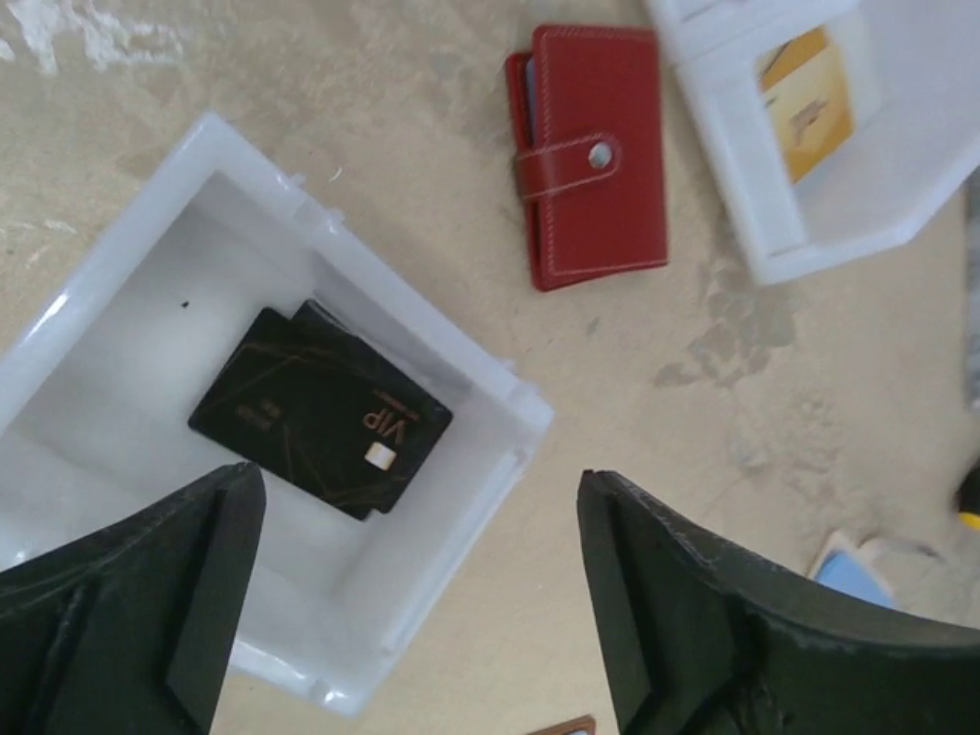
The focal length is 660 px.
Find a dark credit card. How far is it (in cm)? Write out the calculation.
Pixel: (311, 406)
Endpoints: (235, 353), (414, 473)
Apparent size = √((414 - 235)² + (473 - 353)²) = 216 px
Real size ≈ 9.2 cm
Distance = focal length · real size / apparent size = 660 · 9.2 / 216 = 28.1 cm
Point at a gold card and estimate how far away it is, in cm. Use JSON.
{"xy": [803, 69], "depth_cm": 35.9}
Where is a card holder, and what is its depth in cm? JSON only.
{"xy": [585, 75], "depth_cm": 27.7}
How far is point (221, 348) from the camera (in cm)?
24.6
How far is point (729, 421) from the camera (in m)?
0.389
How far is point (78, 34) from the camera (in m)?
0.212
